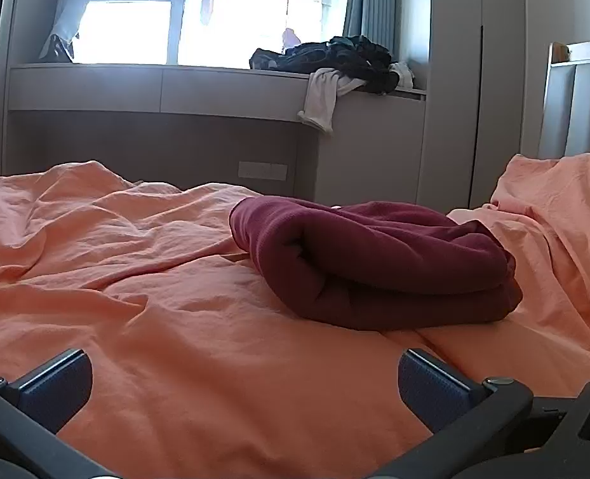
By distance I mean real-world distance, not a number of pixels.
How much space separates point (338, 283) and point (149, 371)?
134 mm

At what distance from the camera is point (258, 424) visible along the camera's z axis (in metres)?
0.212

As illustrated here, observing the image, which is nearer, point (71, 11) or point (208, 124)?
point (71, 11)

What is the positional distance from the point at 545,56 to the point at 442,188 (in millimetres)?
834

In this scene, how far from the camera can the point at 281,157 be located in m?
2.508

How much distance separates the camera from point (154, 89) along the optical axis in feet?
6.070

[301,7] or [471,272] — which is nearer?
[471,272]

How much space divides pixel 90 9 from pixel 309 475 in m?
2.768

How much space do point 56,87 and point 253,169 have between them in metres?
1.111

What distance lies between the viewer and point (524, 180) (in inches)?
40.11

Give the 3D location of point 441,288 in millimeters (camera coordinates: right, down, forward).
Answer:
(102, 33, 317)

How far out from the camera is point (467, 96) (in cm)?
204.4

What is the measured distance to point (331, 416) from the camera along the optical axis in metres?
0.221

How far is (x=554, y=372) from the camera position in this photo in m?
0.322

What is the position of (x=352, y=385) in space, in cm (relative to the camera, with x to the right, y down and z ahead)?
(3.1, 7.7, 24.3)

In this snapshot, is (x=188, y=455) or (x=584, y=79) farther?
(x=584, y=79)

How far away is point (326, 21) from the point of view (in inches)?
102.36

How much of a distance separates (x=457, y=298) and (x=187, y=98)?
69.31 inches

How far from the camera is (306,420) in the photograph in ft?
0.713

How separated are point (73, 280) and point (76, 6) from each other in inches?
84.13

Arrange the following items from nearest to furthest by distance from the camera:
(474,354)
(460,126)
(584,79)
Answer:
(474,354)
(584,79)
(460,126)

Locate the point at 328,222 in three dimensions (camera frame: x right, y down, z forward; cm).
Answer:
(2.1, -1.1, 29.2)

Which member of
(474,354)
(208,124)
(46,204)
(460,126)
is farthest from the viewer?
(208,124)
